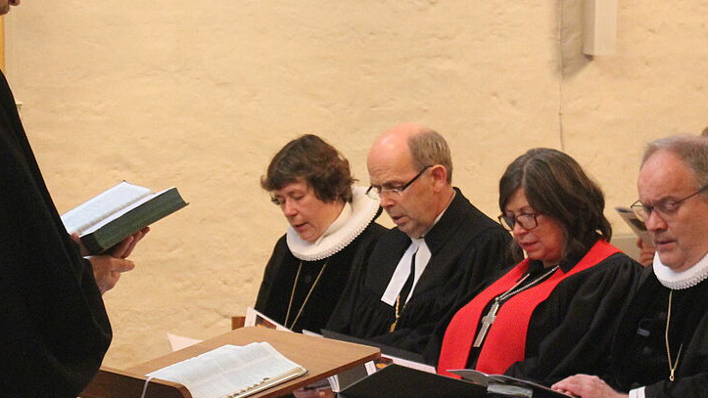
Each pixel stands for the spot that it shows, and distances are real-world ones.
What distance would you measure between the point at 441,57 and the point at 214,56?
3.80 feet

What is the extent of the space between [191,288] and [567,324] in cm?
278

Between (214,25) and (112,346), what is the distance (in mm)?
1610

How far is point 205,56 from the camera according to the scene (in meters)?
6.01

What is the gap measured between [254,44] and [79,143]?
97 centimetres

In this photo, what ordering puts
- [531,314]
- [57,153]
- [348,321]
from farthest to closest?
[57,153] → [348,321] → [531,314]

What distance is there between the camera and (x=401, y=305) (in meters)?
4.56

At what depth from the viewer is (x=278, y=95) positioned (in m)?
6.12

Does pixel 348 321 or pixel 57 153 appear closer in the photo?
pixel 348 321

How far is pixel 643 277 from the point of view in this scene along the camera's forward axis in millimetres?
3553

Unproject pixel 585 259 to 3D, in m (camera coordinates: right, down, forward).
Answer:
(0.71, 0.19, 3.86)

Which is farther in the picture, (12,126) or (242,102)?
(242,102)

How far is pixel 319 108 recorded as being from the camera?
20.3ft

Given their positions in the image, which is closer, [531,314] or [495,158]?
[531,314]

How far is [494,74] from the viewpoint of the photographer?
642 cm

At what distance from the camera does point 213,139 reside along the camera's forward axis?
19.8 ft

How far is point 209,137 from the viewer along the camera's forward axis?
19.8ft

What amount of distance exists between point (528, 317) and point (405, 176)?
844mm

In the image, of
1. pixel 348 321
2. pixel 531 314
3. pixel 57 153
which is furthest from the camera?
pixel 57 153

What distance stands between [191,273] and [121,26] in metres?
1.23

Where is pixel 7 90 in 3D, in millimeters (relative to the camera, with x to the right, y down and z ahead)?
(-687, -215, 2457)

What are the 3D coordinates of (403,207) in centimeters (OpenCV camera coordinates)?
(18, 3, 451)

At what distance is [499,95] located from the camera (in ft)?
21.1
